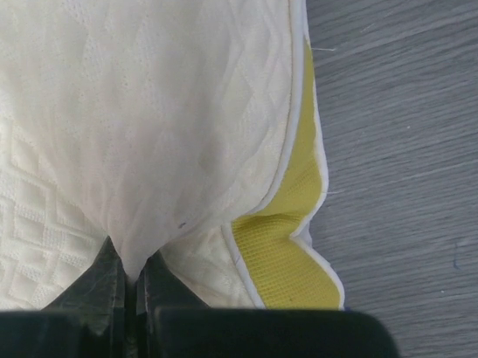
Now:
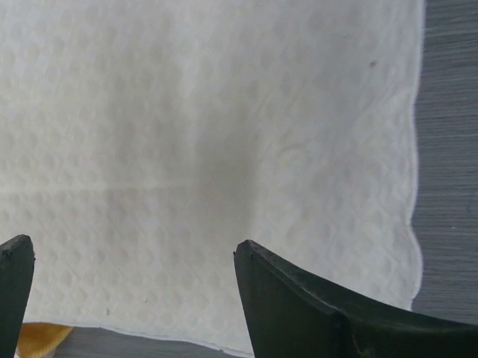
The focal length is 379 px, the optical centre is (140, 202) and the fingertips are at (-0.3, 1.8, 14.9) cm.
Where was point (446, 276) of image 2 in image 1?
[451, 352]
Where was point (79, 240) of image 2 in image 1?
out of view
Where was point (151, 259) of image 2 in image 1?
out of view
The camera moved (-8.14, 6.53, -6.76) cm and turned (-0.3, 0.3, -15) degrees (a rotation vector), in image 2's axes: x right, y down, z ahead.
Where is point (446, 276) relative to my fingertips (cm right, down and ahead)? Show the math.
Match in image 1: (451, 352)
Lens distortion: small
With the camera's turn undone = (451, 352) rotated by (0.3, -0.3, 15) degrees = (398, 424)
Disparity in y = 424 - 276 = 148 px
Pixels from centre = 424 - 202 = 222 px
Depth = (focal length · move down - pixels from centre · move ahead) / disparity = (379 · 6.53 - 222 · (-6.76)) / 148 = (2474.87 - (-1500.72)) / 148 = 3975.59 / 148 = 26.9 cm
Right of the camera ≈ 22.1 cm
Down from the camera ≈ 5.3 cm
From the fingertips = (right, down, depth) - fingertips = (22.1, 5.3, 26.9) - (-0.3, 1.8, 14.9) = (22.4, 3.5, 12.0) cm
Between the fingers? no
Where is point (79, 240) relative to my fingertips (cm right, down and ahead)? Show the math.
Match in image 1: out of view, so can't triangulate
Depth by eye ≈ 23.7 cm
Right of the camera = (x - centre x) · depth / focal length = (79 - 140) · 23.7 / 379 = -3.8 cm
Down from the camera = (y - centre y) · depth / focal length = (240 - 202) · 23.7 / 379 = 2.4 cm
From the fingertips = (right, down, depth) - fingertips = (-3.8, 2.4, 23.7) - (-0.3, 1.8, 14.9) = (-3.5, 0.6, 8.8) cm
Between the fingers? no
